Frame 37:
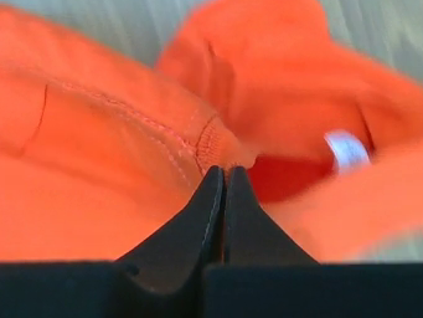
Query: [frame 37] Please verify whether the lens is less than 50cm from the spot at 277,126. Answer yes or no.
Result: yes
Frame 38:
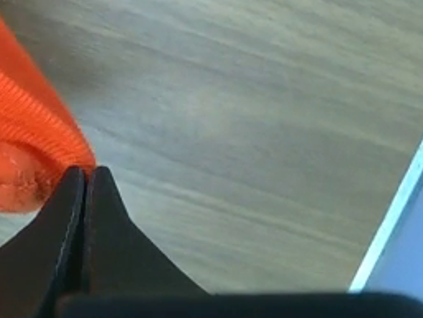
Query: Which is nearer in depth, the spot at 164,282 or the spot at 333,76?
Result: the spot at 164,282
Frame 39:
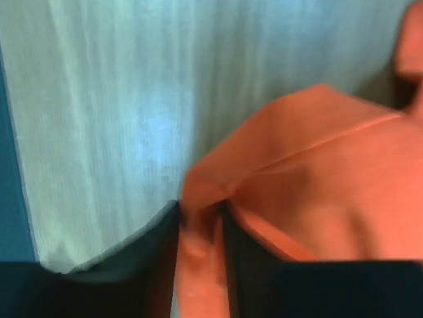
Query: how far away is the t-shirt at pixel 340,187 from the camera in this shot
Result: approximately 13.6cm
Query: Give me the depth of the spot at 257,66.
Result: approximately 13.0cm
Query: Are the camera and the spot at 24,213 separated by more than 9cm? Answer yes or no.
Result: yes
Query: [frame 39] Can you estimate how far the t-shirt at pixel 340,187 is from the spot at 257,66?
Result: approximately 6.1cm
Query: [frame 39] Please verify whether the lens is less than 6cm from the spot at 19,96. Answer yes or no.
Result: no
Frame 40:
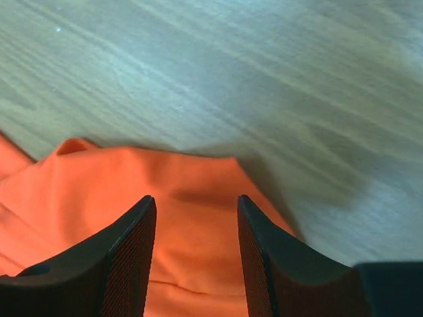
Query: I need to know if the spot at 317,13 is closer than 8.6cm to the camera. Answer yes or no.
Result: no
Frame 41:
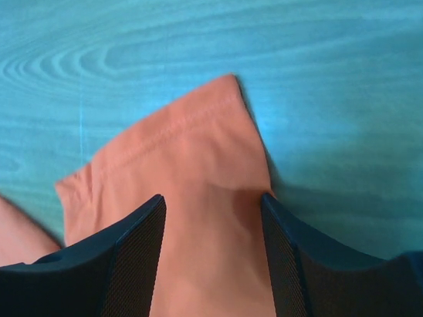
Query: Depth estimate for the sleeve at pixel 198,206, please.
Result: approximately 17.2cm
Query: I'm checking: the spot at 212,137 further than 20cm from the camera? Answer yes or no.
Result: no
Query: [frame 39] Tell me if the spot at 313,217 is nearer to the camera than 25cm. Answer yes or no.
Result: yes
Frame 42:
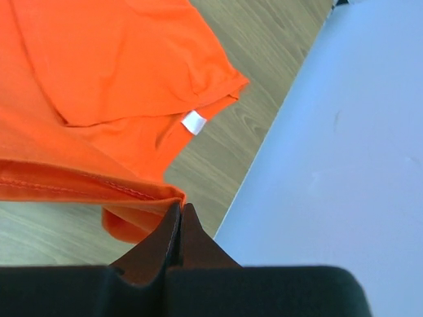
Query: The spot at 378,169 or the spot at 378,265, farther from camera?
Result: the spot at 378,169
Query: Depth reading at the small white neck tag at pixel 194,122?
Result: approximately 42.7cm
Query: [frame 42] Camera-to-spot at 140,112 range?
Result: approximately 37.8cm
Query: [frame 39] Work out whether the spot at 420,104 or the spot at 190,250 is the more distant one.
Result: the spot at 190,250
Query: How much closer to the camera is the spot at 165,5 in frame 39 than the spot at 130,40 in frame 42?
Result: 24.1cm
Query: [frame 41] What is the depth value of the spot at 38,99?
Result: approximately 23.2cm
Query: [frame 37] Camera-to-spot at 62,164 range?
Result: approximately 29.7cm
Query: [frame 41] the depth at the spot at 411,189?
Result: approximately 12.1cm
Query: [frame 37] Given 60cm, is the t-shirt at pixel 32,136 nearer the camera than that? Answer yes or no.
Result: yes
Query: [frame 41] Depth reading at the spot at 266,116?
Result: approximately 14.8cm
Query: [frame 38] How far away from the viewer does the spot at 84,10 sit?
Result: approximately 21.1cm
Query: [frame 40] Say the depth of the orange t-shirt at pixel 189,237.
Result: approximately 18.1cm
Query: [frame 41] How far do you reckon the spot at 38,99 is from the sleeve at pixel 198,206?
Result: approximately 15.3cm
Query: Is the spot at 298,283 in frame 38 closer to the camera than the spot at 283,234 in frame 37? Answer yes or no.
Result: no
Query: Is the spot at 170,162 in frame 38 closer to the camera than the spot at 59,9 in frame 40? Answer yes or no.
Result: no
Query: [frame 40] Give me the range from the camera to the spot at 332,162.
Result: approximately 15.5cm
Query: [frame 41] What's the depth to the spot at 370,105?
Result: approximately 12.6cm
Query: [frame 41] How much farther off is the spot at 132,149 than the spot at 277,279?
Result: approximately 8.3cm
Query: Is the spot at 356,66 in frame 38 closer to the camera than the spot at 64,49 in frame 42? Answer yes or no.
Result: yes
